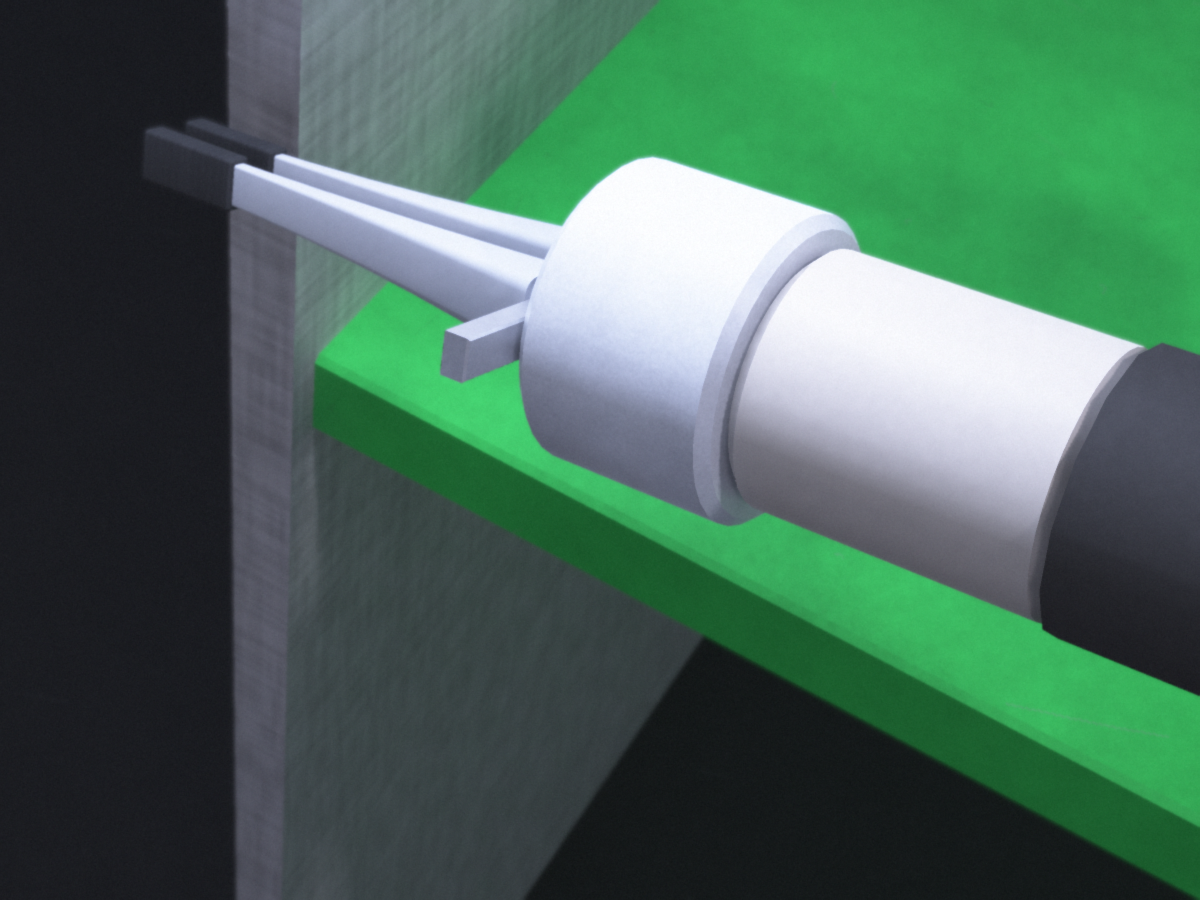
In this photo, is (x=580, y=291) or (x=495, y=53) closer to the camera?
(x=580, y=291)

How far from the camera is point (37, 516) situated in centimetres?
133.3

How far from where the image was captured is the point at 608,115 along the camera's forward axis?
64.8 cm

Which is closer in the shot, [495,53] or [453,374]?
[453,374]

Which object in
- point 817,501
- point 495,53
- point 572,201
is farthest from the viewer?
point 572,201

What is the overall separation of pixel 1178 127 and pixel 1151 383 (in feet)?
1.142

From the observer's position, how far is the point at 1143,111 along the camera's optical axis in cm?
68.2

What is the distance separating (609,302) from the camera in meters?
0.391

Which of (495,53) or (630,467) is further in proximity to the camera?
(495,53)

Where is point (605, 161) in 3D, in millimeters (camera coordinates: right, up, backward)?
(2, 86, -634)

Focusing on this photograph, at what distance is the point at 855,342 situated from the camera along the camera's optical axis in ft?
1.231

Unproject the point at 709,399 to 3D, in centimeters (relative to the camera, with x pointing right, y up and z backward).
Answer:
(2.0, 0.9, -38.2)

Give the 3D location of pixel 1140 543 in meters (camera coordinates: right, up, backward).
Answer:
(0.088, -0.015, -0.346)

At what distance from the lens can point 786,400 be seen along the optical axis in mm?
379

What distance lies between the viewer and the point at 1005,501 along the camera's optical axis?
359 millimetres

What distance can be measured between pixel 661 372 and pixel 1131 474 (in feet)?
0.284

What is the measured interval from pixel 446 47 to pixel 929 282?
20.7cm

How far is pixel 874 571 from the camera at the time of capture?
1.788 ft

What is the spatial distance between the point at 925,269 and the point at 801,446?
0.255 meters

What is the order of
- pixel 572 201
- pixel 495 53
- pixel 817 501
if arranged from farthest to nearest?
1. pixel 572 201
2. pixel 495 53
3. pixel 817 501

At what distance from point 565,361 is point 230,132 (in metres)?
0.126

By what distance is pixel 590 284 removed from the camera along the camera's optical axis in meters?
0.393

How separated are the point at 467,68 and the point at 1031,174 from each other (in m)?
0.189
